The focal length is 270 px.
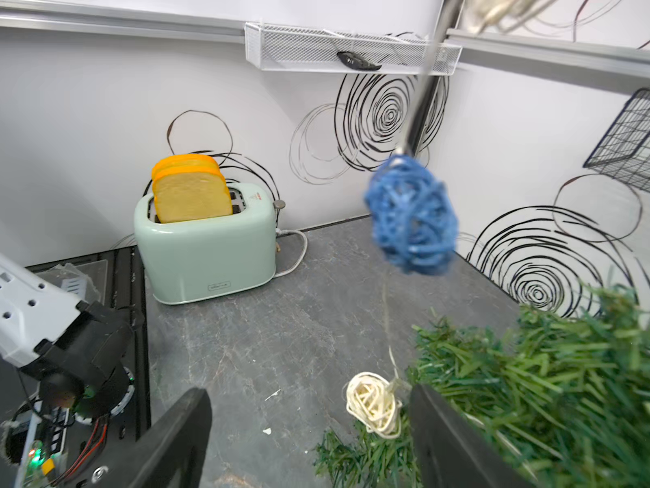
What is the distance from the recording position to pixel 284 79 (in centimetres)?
54.9

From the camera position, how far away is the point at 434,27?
652mm

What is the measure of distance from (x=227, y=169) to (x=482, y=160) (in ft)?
1.97

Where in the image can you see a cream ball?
(372, 406)

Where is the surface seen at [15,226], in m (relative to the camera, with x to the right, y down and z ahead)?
(-0.555, -0.029, 0.454)

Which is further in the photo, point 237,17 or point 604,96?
point 604,96

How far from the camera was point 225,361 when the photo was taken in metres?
0.42

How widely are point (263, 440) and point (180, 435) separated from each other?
1.128ft

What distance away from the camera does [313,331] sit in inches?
19.27

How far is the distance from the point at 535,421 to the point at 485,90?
705mm

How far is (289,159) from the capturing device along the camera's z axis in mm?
654

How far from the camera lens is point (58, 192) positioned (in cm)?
45.9

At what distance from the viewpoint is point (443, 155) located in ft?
2.52

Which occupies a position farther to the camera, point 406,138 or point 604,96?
point 406,138

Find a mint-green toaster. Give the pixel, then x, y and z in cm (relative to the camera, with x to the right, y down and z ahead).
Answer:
[206,253], at (-19.4, 1.4, 43.1)

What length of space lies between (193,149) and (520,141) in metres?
0.68

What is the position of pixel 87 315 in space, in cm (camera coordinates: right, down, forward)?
(-25.9, 7.3, 28.1)

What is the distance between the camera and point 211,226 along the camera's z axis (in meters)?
0.41

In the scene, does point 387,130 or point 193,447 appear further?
point 387,130
